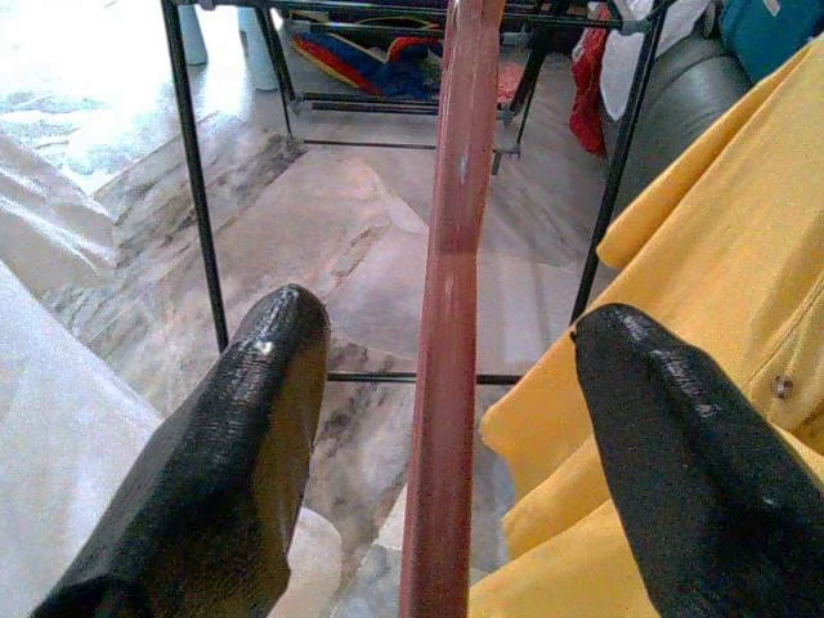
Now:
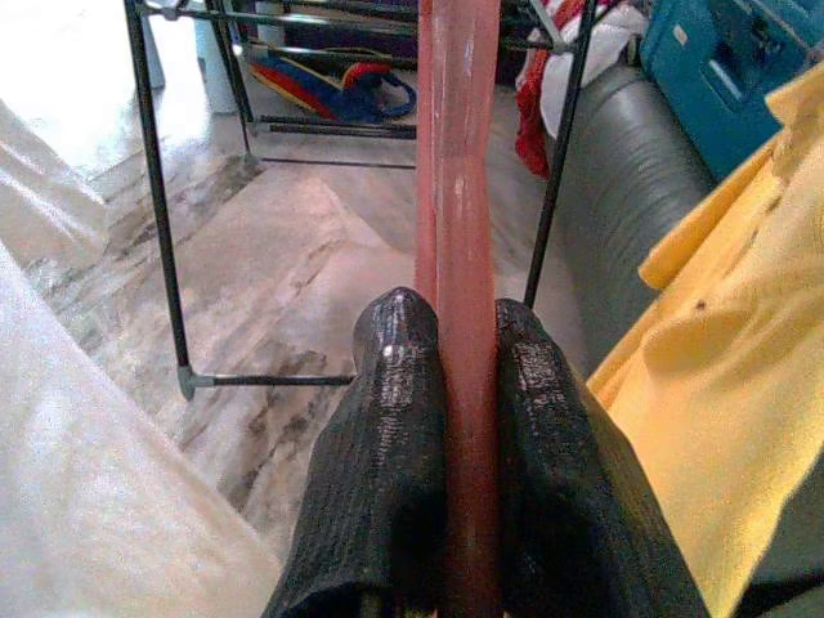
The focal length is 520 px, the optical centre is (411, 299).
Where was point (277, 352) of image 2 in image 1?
hidden
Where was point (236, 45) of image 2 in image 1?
[277, 19]
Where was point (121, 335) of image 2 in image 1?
[166, 324]
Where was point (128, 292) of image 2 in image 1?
[172, 280]
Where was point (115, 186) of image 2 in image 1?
[160, 168]
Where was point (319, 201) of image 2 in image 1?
[362, 184]
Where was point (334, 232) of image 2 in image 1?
[376, 217]
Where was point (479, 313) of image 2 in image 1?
moved
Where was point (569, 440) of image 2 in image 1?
on the gripper
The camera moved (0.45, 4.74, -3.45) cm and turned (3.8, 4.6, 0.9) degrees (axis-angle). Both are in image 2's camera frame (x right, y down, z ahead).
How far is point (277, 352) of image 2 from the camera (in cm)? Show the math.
Same point in image 1: hidden, so can't triangulate
Estimated depth ≈ 89.6 cm
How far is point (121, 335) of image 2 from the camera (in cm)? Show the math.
Same point in image 1: (166, 324)
Lens distortion: small
With the camera's turn undone = (166, 324) rotated by (-3.8, -4.6, -0.9) degrees = (112, 365)
Disparity in y = 365 − 335 = 30 px
Pixels from centre = 365 − 299 = 66 px
Depth = (focal length × move down − pixels from centre × move ahead) ÷ disparity = (520 × 4.74 − 66 × (-3.45)) ÷ 30 = (2464.8 − (-227.7)) ÷ 30 = 2692.5 ÷ 30 = 89.8 cm
